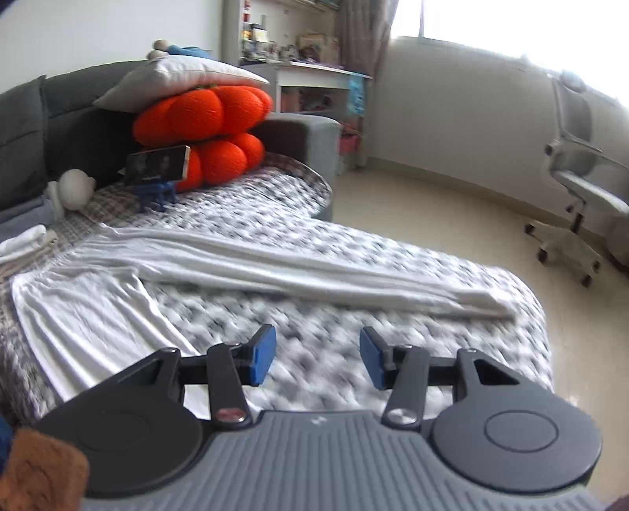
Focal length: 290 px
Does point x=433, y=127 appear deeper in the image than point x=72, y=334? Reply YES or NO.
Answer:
YES
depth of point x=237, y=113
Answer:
59.1 centimetres
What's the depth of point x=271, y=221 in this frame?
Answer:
47.5 centimetres
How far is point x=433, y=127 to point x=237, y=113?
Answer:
169.2 centimetres
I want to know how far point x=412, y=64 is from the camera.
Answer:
164.6 centimetres
